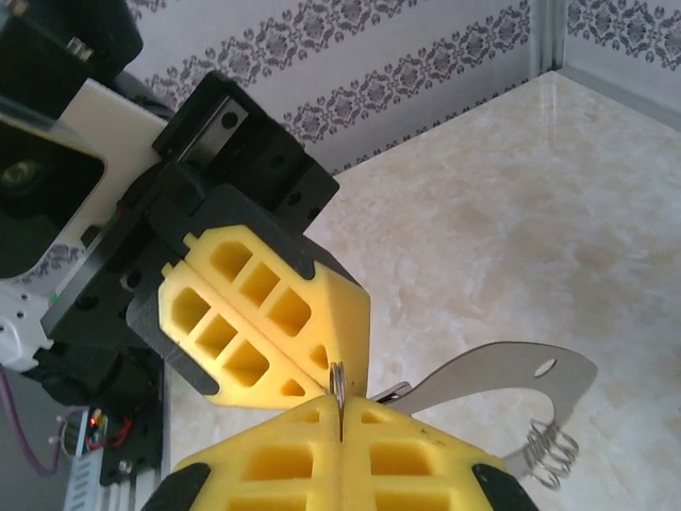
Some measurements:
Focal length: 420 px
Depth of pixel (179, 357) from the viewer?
Maybe 12.0 centimeters.

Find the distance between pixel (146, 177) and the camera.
That's 14.1 centimeters.

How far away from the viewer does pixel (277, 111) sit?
About 66.3 centimeters from the camera.

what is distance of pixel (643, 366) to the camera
35.4 centimeters.

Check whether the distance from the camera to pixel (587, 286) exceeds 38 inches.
no

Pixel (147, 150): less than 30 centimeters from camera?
yes

